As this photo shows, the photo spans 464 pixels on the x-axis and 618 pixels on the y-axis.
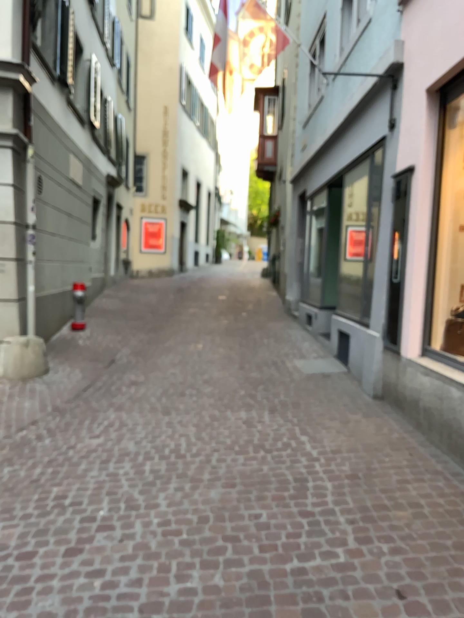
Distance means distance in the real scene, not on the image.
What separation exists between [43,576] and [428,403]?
2762mm

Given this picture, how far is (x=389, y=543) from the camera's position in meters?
2.48

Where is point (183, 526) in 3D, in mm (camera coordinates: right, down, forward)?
(-246, 1163, 2707)

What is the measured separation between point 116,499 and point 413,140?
11.5ft

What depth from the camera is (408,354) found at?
4246mm

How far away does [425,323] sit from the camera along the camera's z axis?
4262mm

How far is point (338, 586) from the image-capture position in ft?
7.16

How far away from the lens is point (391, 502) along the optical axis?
9.41 ft

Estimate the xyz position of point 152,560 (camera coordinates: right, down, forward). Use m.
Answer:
(-0.37, 1.20, 2.43)

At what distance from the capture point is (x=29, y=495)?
3209 millimetres

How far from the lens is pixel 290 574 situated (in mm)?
2277

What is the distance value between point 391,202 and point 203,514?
10.5ft

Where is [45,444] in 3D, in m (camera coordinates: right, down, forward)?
(-1.44, 1.11, 4.07)

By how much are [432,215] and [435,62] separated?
112cm

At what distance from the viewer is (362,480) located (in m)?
3.15

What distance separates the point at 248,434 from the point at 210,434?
0.99ft

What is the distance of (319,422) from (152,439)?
52.9 inches

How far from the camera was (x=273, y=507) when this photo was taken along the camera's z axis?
2869 mm
